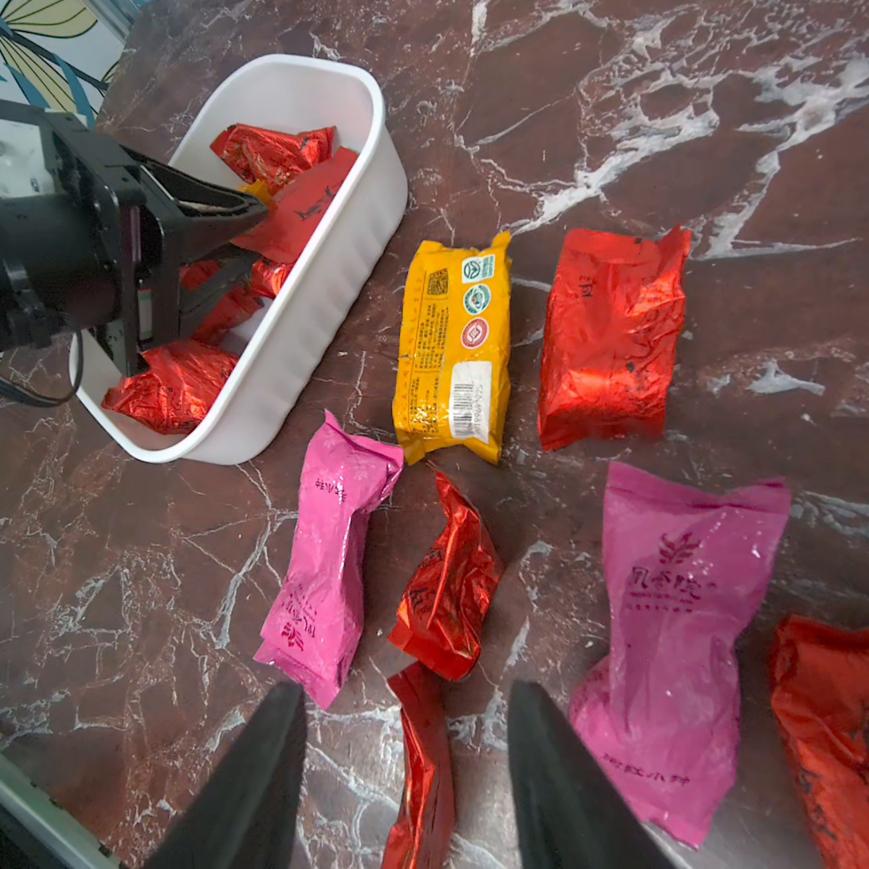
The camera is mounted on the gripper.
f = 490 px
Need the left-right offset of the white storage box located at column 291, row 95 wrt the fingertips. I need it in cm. 7.8 cm to the left.
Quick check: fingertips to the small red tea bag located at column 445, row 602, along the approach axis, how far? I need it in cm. 10.3 cm.
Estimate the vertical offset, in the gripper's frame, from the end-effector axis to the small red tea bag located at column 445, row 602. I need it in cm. 7.7 cm down.
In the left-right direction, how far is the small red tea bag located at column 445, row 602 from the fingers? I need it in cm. 1.9 cm to the right.
